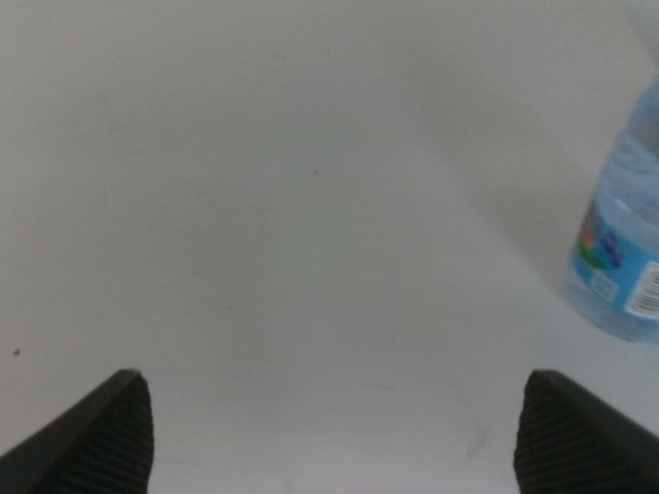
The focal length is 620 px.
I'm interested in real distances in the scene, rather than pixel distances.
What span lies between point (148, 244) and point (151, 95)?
14.1 cm

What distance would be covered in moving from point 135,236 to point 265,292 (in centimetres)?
8.7

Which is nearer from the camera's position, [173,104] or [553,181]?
[553,181]

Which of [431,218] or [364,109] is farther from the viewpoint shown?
[364,109]

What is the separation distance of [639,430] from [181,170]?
328 millimetres

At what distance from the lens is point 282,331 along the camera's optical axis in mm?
305

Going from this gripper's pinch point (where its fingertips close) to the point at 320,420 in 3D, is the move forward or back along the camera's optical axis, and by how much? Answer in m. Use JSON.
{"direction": "forward", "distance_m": 0.155}

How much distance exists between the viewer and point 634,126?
248 millimetres

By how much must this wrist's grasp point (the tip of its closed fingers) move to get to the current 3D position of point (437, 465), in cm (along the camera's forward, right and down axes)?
(14.1, 4.3, 5.9)

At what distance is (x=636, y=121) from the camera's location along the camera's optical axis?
24.8 cm

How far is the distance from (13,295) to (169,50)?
0.772 feet

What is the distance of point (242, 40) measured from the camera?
47.8 cm

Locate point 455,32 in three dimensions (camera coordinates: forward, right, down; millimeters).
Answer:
(480, 96, -164)

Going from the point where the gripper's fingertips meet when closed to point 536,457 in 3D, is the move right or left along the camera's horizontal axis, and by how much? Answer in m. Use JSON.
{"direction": "right", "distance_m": 0.035}

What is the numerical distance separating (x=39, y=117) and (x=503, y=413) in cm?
34.9

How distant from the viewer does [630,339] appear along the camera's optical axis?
295 mm

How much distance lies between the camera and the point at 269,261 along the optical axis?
334 millimetres

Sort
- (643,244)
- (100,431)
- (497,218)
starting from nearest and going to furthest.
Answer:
(100,431)
(643,244)
(497,218)

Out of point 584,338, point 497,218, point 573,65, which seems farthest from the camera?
point 573,65

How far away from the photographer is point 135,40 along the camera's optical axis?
480 mm

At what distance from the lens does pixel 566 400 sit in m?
0.103

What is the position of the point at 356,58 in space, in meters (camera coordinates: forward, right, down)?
(0.460, 0.020, -0.139)

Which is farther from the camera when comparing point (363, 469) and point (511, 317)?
point (511, 317)

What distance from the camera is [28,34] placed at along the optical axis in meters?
0.489

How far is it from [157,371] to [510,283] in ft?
0.593

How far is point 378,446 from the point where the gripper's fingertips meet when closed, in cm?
15.7

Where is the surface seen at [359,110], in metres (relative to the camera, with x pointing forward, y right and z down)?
(0.420, 0.020, -0.092)
